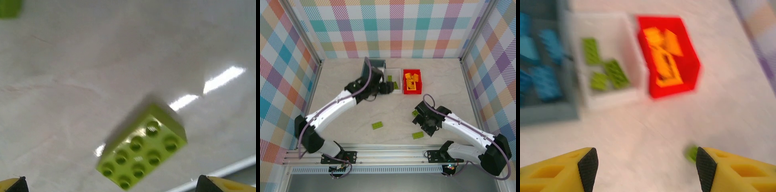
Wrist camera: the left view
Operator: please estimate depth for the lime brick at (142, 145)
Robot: 0.147 metres
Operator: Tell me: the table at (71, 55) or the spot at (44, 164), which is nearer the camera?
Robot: the table at (71, 55)
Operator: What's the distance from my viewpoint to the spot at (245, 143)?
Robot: 0.160 metres
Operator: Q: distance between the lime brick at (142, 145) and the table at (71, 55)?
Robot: 0.079 metres
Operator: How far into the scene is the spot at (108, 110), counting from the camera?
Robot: 0.163 metres
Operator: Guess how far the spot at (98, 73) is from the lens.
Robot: 0.153 metres
